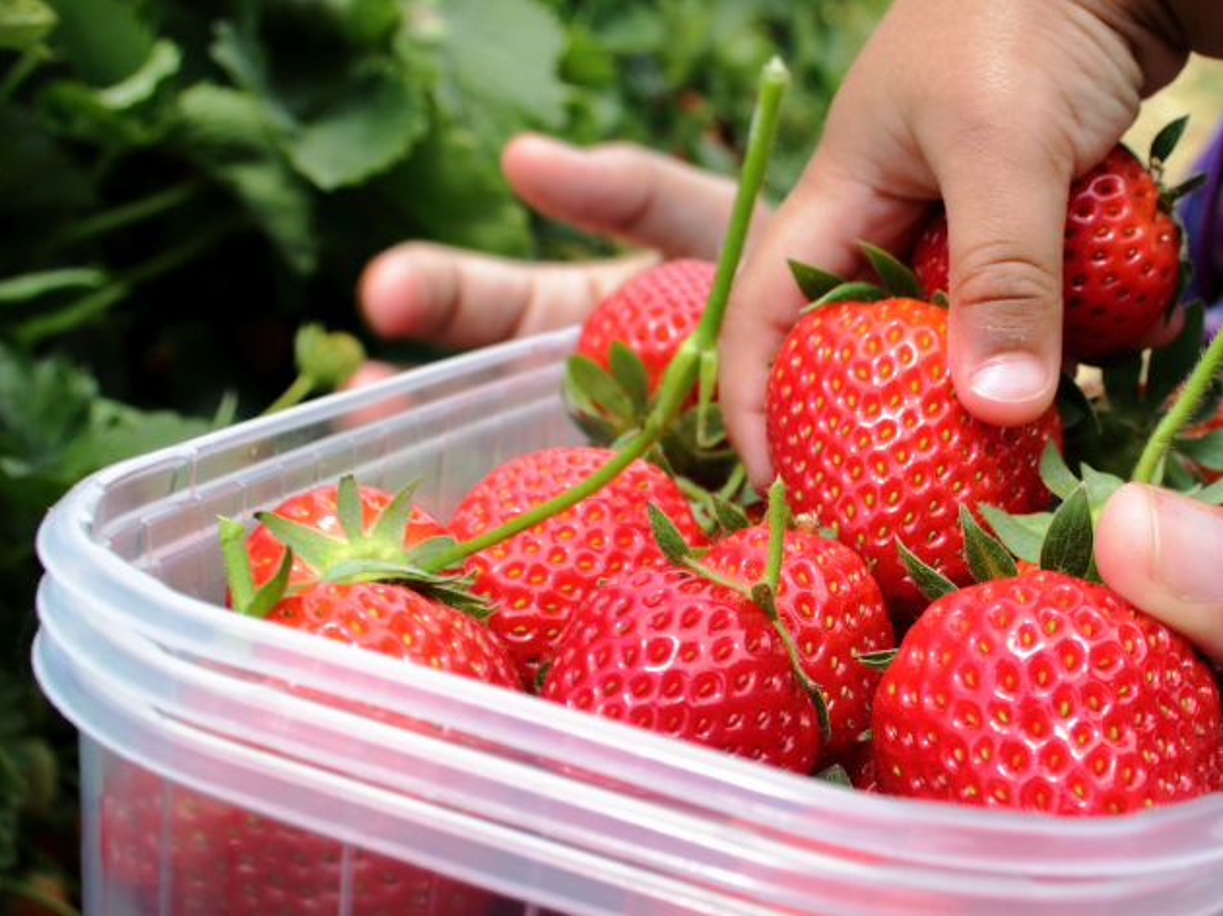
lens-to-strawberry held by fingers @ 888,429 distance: 0.218 meters
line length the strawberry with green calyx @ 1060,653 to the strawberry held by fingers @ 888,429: 0.045 meters
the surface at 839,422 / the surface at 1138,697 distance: 0.055 meters
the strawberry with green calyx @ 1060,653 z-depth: 0.181 meters
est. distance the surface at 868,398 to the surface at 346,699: 0.072 meters
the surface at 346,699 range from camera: 0.175 meters
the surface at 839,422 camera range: 0.220 meters
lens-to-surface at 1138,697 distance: 0.181 meters
